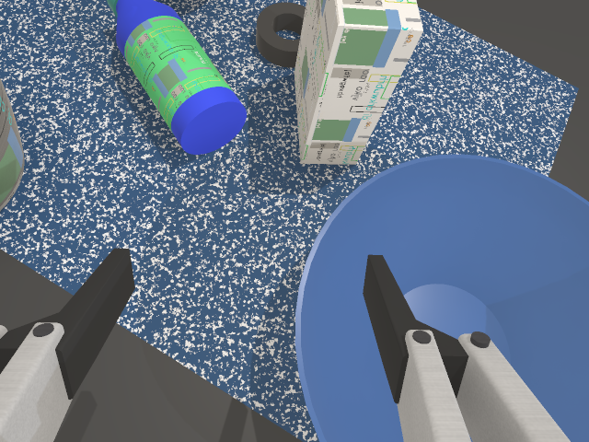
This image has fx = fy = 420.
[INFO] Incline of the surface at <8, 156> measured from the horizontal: 77°
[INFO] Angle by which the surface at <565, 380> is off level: 42°
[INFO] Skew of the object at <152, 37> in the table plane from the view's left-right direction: 56°
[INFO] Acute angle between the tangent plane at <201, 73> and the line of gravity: 75°
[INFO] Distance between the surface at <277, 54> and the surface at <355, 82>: 0.139 m
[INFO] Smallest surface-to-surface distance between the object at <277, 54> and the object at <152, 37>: 0.058 m
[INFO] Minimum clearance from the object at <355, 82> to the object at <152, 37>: 0.044 m
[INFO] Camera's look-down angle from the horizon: 66°
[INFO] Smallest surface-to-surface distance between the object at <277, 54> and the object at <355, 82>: 0.006 m
